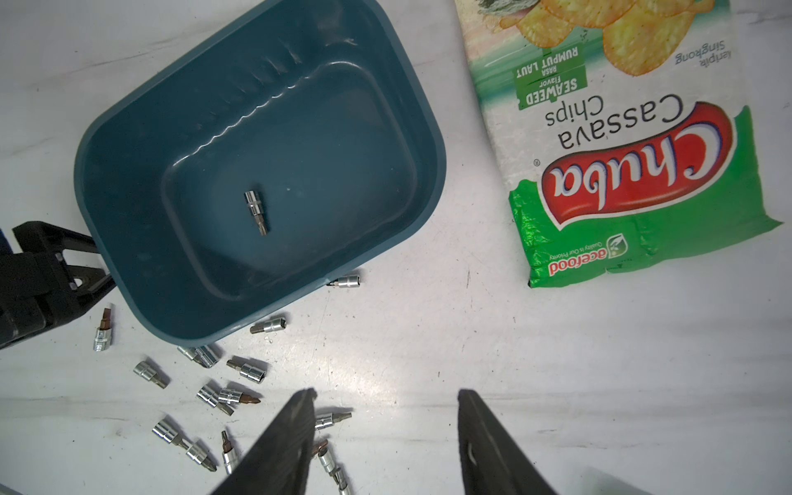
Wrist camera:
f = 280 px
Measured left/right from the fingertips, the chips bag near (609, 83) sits 16.6 cm to the right.
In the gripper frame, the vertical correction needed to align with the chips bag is 9.8 cm up.
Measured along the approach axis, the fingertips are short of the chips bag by 17.8 cm.
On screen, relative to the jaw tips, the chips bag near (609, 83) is higher.
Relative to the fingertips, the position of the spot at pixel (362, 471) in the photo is lower.
